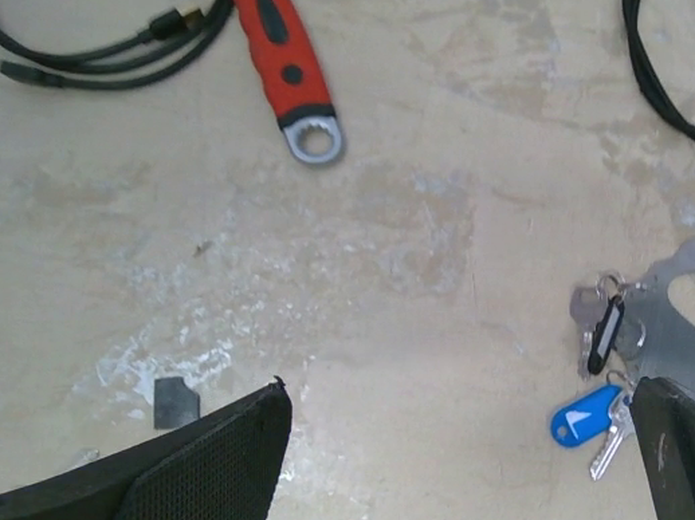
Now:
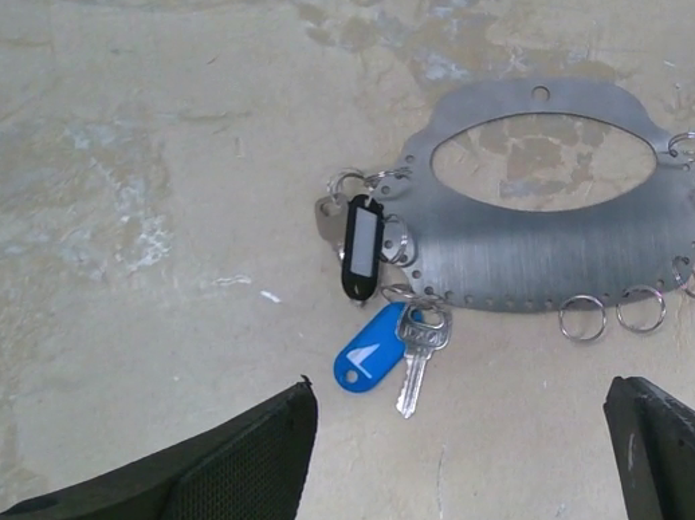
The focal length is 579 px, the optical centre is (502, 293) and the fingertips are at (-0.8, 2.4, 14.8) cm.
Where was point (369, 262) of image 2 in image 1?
[606, 346]
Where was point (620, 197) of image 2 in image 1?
out of view
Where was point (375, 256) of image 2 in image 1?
[609, 343]
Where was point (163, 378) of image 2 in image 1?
[421, 382]
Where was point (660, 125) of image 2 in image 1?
out of view
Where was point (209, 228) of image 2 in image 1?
[490, 280]
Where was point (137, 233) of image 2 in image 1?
[437, 266]
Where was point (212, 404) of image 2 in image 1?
[451, 414]
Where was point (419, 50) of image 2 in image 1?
[680, 198]
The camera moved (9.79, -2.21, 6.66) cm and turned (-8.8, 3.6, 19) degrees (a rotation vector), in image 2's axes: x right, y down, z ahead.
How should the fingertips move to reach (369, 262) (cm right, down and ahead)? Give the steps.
Same point in image 1: (606, 346)
Lens distortion: small
With the camera's turn undone = (606, 346) rotated by (8.8, -3.6, -19) degrees = (566, 228)
Parallax in x = 566 - 369 = 197 px
Pixels from centre = 566 - 502 = 64 px
Depth = (focal length * move right - pixels from centre * move ahead) / parallax = (579 * 9.79 - 64 * 6.66) / 197 = (5668.41 - 426.24) / 197 = 5242.17 / 197 = 26.6 cm
Right of the camera = (x - centre x) * depth / focal length = (369 - 502) * 26.6 / 579 = -6.1 cm
Down from the camera = (y - centre y) * depth / focal length = (262 - 293) * 26.6 / 579 = -1.4 cm
From the fingertips = (right, down, depth) - fingertips = (-6.1, -1.4, 26.6) - (-0.8, 2.4, 14.8) = (-5.3, -3.8, 11.8) cm
Between the fingers? no
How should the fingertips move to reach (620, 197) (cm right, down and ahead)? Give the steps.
Same point in image 1: out of view, so can't triangulate
Depth ~ 29.3 cm
Right of the camera = (x - centre x) * depth / focal length = (620 - 502) * 29.3 / 579 = 6.0 cm
Down from the camera = (y - centre y) * depth / focal length = (197 - 293) * 29.3 / 579 = -4.9 cm
From the fingertips = (right, down, depth) - fingertips = (6.0, -4.9, 29.3) - (-0.8, 2.4, 14.8) = (6.8, -7.3, 14.5) cm
Between the fingers? no
